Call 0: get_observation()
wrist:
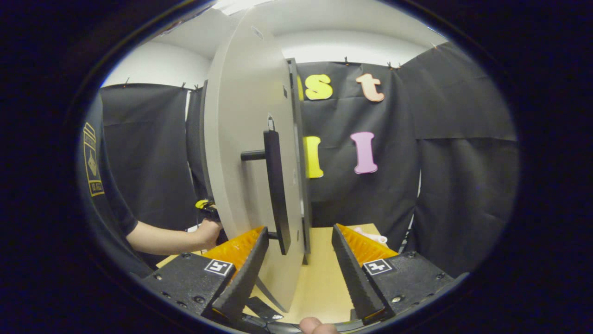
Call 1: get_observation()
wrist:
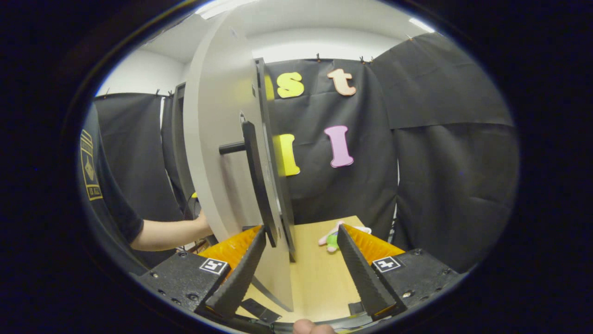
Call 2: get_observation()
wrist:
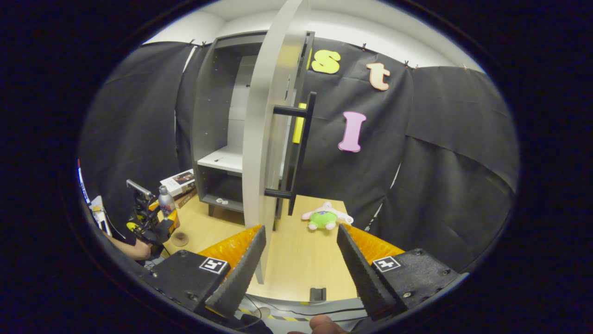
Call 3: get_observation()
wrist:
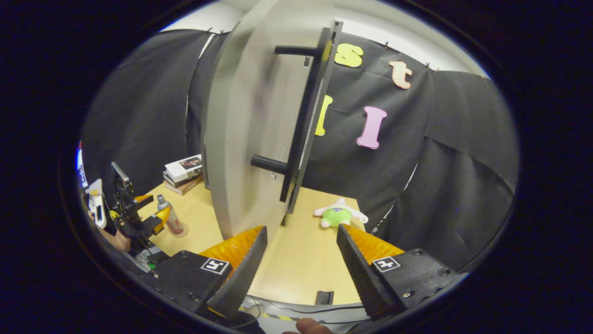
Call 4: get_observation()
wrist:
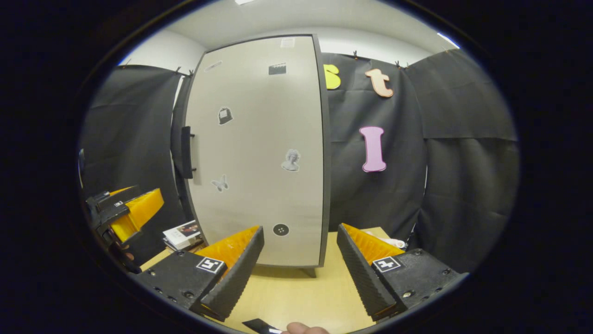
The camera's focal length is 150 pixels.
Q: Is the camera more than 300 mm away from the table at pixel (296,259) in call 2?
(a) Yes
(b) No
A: (a)
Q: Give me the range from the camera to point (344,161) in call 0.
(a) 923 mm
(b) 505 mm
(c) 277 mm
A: (a)
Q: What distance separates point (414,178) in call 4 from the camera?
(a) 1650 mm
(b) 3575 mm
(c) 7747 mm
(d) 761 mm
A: (d)
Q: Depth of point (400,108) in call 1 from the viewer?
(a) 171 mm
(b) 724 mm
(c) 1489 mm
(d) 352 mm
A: (b)
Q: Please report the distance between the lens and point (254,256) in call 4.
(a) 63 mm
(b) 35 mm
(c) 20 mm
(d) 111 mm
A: (d)
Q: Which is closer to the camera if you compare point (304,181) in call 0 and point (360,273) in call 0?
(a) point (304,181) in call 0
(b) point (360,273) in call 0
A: (b)
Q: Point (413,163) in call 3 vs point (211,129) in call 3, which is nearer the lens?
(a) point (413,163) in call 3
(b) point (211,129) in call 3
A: (b)
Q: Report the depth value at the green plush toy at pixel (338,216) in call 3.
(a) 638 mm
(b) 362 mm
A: (a)
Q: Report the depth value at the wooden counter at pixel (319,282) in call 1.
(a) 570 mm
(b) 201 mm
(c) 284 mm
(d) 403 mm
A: (d)
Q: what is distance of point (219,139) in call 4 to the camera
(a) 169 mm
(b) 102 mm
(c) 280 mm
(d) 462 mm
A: (c)
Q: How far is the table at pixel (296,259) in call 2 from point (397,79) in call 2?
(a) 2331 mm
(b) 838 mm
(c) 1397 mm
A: (c)
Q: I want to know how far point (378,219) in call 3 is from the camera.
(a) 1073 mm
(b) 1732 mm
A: (a)
